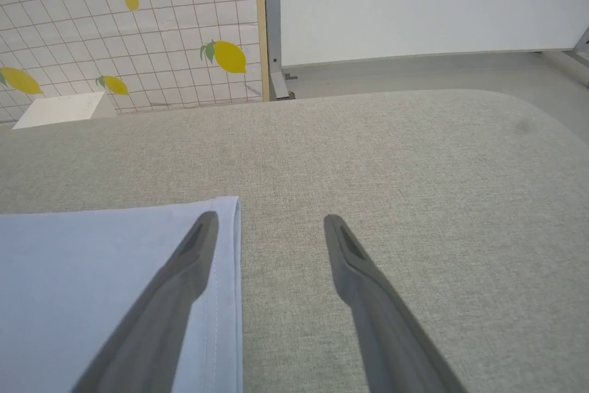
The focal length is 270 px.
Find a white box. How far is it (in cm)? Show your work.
Pixel: (59, 108)
Opposite edges: (23, 114), (111, 103)
Apparent size = sqrt((111 - 23)^2 + (114 - 103)^2) = 89 px
True size: about 22.0 cm
Depth = focal length * true size / apparent size = 270 * 22.0 / 89 = 66.7 cm
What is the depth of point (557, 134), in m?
0.250
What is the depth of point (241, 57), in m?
0.639
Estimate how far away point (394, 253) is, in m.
0.176
